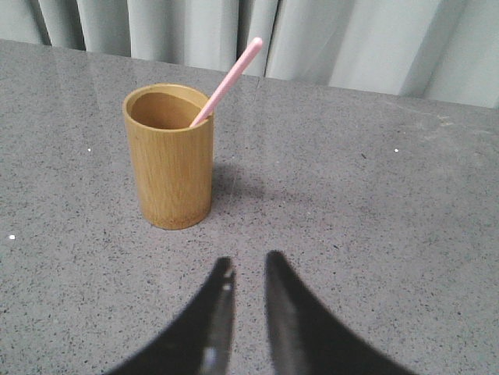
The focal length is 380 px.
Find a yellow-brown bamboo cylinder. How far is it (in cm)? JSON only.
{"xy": [170, 152], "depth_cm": 33.2}
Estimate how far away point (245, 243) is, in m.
0.402
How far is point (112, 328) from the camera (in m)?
0.324
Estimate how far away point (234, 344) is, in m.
0.323
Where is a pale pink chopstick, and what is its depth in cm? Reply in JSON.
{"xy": [253, 47], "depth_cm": 27.1}
